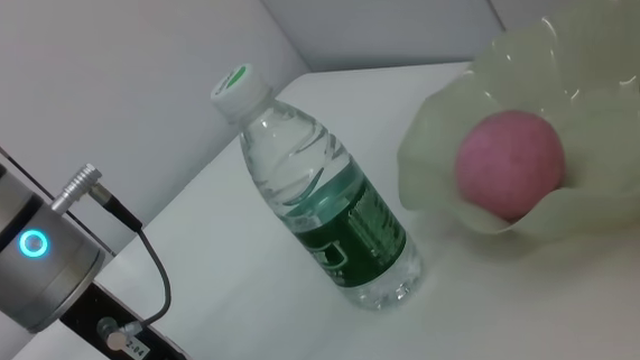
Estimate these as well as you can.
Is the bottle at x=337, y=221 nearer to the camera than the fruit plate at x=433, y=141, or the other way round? the bottle
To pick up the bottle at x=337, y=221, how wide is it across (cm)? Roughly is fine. 6 cm
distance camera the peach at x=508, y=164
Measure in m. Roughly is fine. 0.40 m
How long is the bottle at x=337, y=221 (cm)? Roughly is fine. 18 cm
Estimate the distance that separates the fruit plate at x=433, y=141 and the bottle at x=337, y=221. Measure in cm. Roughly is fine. 12 cm
